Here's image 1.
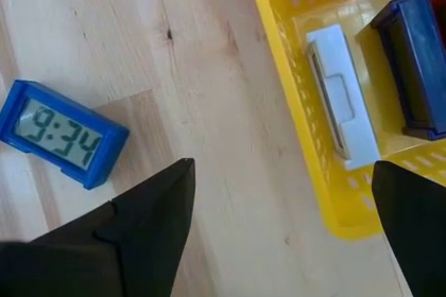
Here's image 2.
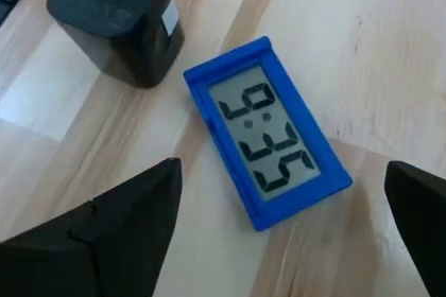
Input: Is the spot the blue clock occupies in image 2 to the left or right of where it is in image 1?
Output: right
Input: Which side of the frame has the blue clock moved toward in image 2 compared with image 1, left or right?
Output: right
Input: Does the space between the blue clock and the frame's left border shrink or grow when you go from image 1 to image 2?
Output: grow
